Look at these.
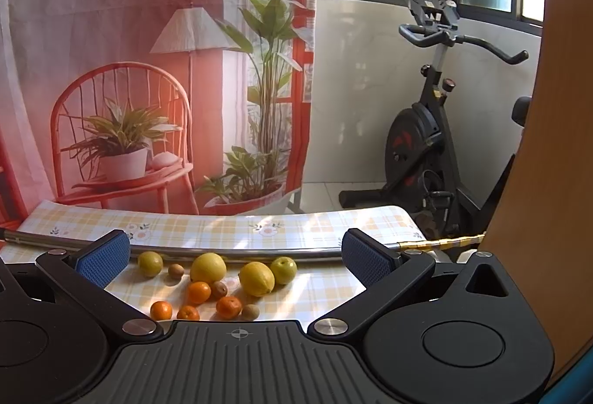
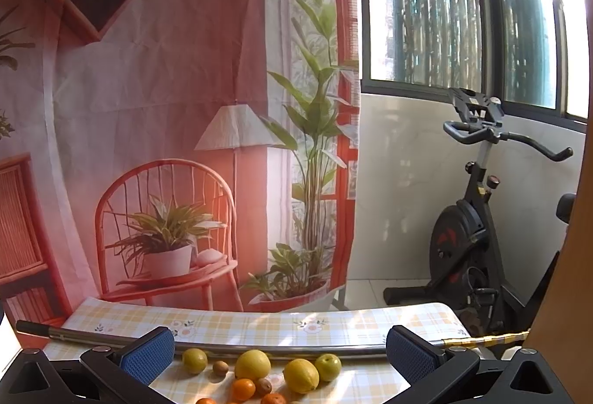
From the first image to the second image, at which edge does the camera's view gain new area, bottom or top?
top
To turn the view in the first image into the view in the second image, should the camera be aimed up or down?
up
